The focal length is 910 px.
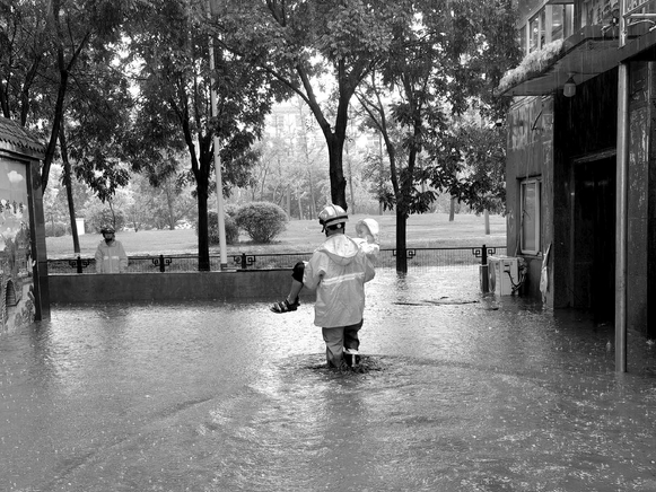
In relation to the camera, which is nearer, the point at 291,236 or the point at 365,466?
the point at 365,466

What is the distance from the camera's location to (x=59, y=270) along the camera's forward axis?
26.5 metres

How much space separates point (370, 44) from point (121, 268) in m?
7.05

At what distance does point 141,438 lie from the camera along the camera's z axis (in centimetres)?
672

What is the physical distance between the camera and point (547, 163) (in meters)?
15.0

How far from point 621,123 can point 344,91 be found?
11976 millimetres

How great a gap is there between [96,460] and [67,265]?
2215 centimetres

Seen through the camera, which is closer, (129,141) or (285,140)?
(129,141)

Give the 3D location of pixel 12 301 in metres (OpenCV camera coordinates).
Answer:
(-4.68, 0.83, 13.64)

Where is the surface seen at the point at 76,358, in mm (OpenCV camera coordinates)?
(-2956, 1322, 10744)

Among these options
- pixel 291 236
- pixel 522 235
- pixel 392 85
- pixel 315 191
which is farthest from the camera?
pixel 315 191

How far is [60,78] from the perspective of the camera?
2062 cm

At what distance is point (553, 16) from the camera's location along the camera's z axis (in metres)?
14.9

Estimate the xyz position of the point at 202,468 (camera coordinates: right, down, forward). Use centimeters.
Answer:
(-81, 144, 587)

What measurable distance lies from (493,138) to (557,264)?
9.47m

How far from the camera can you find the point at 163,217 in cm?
6673

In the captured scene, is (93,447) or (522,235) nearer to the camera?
(93,447)

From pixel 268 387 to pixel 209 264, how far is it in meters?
17.0

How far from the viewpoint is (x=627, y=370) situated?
8786 millimetres

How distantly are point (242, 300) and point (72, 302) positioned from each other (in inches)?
136

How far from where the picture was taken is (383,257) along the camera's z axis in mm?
27883

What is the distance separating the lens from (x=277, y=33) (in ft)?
57.8

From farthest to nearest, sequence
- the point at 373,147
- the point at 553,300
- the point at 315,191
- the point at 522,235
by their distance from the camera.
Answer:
the point at 315,191 > the point at 373,147 > the point at 522,235 > the point at 553,300
